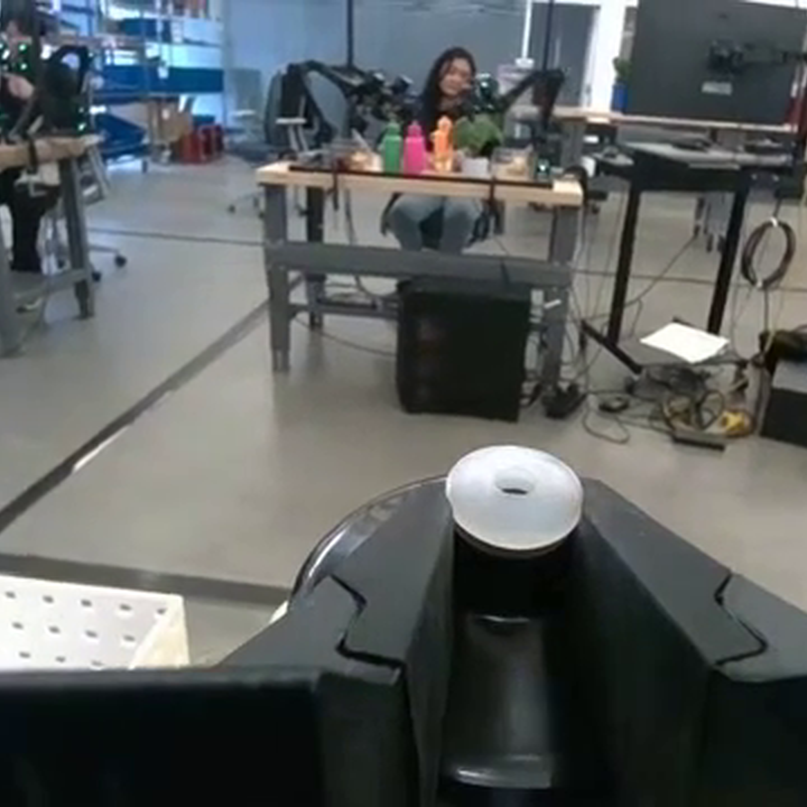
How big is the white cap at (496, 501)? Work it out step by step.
Physical size ~ 1.8 cm
Edges: (449, 501), (583, 501)
Size in the image = 583 - 449 = 134 px
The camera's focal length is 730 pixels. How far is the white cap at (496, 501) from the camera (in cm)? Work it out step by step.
Depth = focal length * physical size / size in the image = 730 * 1.8 / 134 = 9.8 cm
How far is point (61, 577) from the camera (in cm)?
185.4
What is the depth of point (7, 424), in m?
2.547
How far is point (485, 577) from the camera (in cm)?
9.6
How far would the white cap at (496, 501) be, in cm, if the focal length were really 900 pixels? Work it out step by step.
Depth = focal length * physical size / size in the image = 900 * 1.8 / 134 = 12.1 cm
